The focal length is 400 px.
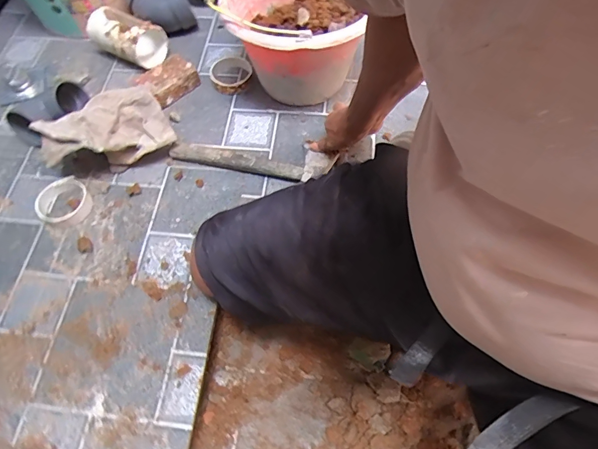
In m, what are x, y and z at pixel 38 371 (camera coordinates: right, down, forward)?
(-0.400, 0.226, 0.612)

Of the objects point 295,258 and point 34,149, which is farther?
point 34,149

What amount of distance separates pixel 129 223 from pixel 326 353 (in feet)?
1.379

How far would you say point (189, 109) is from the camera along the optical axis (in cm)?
86.4

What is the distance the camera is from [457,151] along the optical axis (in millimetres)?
281

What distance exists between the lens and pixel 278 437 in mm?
644

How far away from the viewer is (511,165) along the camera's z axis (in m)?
0.238

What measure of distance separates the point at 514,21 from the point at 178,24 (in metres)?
0.937

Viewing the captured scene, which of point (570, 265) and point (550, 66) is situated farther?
point (570, 265)

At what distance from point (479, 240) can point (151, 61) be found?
89.1cm

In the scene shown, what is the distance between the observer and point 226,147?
0.805 meters

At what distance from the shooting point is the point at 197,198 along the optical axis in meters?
0.748

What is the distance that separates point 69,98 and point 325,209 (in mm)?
653

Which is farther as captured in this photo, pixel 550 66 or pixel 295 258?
pixel 295 258

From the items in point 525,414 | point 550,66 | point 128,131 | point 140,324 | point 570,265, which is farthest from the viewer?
point 128,131

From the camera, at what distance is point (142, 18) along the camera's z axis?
91.8 centimetres

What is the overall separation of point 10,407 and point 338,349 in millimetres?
512

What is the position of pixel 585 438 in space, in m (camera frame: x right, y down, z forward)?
(0.210, 0.157, 0.301)

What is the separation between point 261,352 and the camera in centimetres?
69.9

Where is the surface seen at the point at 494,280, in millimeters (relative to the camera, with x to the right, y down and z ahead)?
(130, 37, 271)

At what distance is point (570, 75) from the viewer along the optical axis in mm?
177

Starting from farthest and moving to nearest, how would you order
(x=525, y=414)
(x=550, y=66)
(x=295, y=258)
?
(x=295, y=258) > (x=525, y=414) > (x=550, y=66)

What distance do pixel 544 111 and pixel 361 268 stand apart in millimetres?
295
